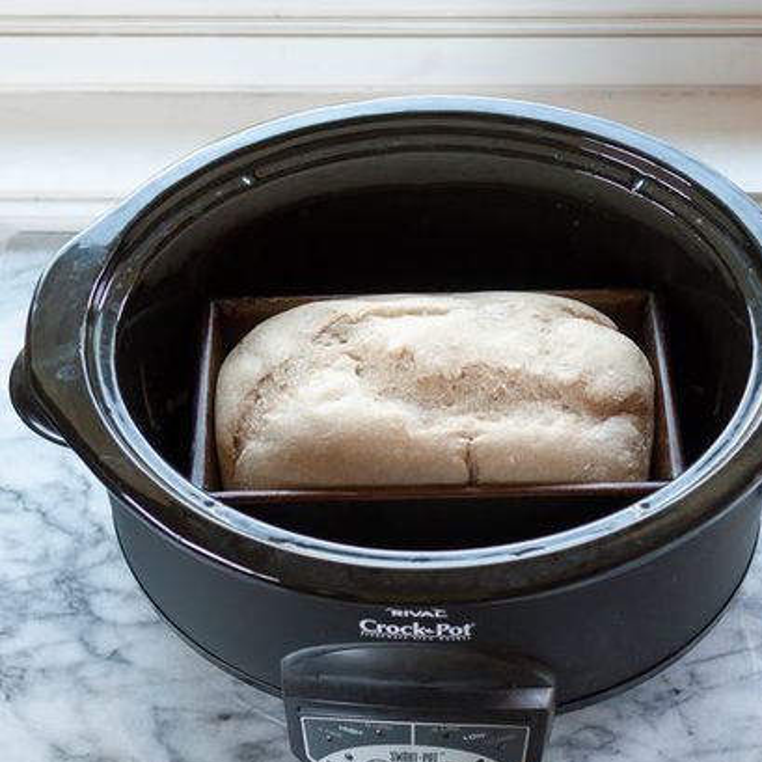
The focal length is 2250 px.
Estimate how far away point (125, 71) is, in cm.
146.7
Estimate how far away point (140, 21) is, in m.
1.447
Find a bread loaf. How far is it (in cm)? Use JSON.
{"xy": [435, 394], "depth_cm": 113.7}
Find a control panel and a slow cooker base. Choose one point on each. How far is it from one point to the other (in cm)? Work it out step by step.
Control panel: at (416, 718), depth ≈ 103.5 cm
Slow cooker base: at (561, 705), depth ≈ 110.1 cm
Gap in the image plane ≈ 7.0 cm
Depth gap = 110.1 − 103.5 = 6.6 cm
Distance = √(gap in the image plane² + depth gap²) = √(7.0² + 6.6²) = 9.6 cm
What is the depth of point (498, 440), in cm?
111.6
